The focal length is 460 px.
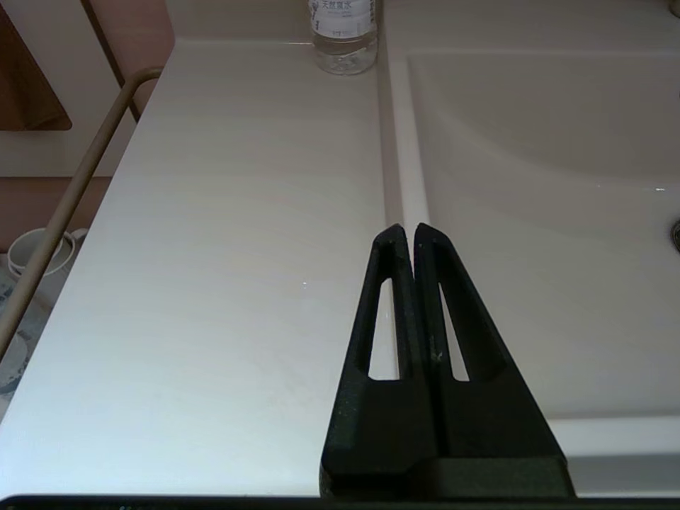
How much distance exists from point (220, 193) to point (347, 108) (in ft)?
0.526

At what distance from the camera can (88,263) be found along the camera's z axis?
32.9 centimetres

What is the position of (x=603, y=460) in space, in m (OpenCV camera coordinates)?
(0.122, 0.095, 0.202)

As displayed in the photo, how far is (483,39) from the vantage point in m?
0.419

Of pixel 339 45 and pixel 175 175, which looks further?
pixel 339 45

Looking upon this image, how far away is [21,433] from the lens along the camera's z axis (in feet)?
0.837

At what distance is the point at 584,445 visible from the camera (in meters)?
0.203

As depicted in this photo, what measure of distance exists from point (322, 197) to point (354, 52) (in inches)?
7.60

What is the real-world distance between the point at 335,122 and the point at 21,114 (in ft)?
1.397

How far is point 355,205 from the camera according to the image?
0.367m

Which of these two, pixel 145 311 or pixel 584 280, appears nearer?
pixel 145 311

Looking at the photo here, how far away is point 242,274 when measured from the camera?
1.061ft

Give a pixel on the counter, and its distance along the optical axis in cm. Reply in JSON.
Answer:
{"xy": [227, 248], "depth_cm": 33.9}

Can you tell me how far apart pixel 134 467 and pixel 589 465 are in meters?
0.226

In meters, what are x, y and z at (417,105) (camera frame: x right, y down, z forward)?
(0.065, -0.126, 0.382)

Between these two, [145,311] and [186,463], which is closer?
[186,463]

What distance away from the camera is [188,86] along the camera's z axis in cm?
47.8

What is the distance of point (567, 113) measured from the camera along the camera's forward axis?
17.09 inches
